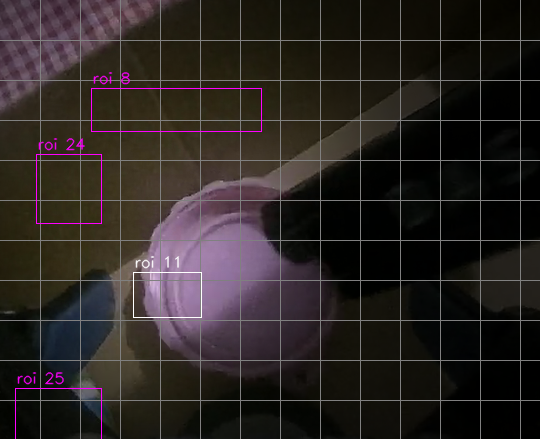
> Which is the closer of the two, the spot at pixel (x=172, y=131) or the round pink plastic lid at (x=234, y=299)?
the spot at pixel (x=172, y=131)
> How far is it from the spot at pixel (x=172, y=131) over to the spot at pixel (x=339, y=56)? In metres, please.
0.065m
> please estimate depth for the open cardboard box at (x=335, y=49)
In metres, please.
0.195m
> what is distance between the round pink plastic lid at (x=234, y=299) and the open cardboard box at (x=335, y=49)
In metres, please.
0.098m
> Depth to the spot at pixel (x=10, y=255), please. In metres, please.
0.189m
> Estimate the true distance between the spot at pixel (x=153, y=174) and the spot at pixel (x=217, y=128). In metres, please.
0.027m
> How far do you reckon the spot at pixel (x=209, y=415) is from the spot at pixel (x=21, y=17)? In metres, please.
0.224m
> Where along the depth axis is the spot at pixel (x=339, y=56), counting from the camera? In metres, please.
0.200m
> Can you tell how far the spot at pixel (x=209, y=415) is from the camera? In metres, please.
0.196m
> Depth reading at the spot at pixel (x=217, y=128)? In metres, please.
0.196m
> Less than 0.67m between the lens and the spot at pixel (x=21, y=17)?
yes
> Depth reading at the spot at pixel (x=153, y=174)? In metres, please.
0.198m
